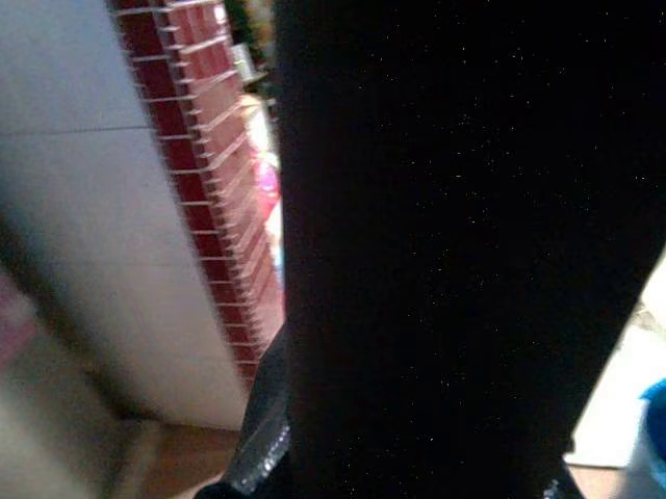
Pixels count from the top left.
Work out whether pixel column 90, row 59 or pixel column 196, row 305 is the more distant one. pixel column 196, row 305
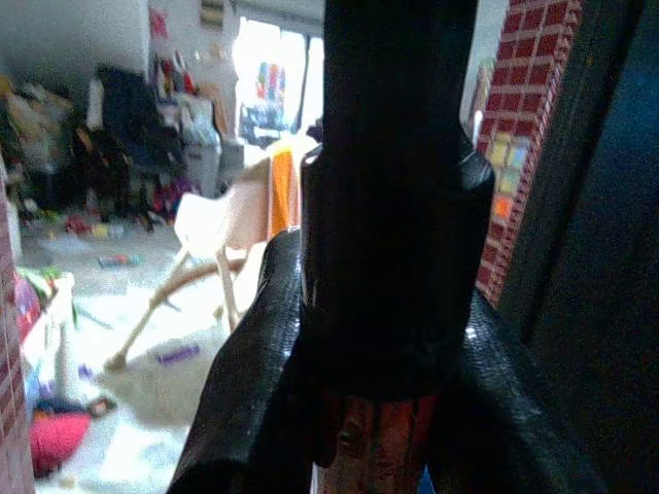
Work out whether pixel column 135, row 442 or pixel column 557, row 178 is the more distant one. pixel column 135, row 442
